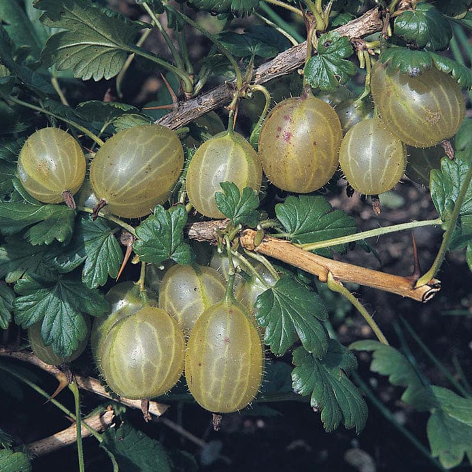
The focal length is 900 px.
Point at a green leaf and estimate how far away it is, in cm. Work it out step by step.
Pixel: (85, 36)
Endpoints: (35, 5), (124, 59)
Size in the image = √((124 - 35)² + (59 - 5)²) = 104 px
Real size ≈ 2.4 cm
Distance = focal length × real size / size in the image = 900 × 2.4 / 104 = 20.8 cm
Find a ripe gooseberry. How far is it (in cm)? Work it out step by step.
Pixel: (224, 358)
Endpoints: (222, 411), (226, 298)
Size in the image = √((226 - 222)² + (411 - 298)²) = 113 px
Real size ≈ 2.4 cm
Distance = focal length × real size / size in the image = 900 × 2.4 / 113 = 19.1 cm
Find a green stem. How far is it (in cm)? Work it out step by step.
Pixel: (369, 234)
Endpoints: (301, 247), (440, 220)
Size in the image = √((440 - 301)² + (247 - 220)²) = 142 px
Real size ≈ 3.0 cm
Distance = focal length × real size / size in the image = 900 × 3.0 / 142 = 19.0 cm
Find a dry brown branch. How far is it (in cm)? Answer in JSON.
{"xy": [298, 52], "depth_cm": 20.3}
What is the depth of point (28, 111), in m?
0.219
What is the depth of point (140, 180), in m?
0.195
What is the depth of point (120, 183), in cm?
19.3
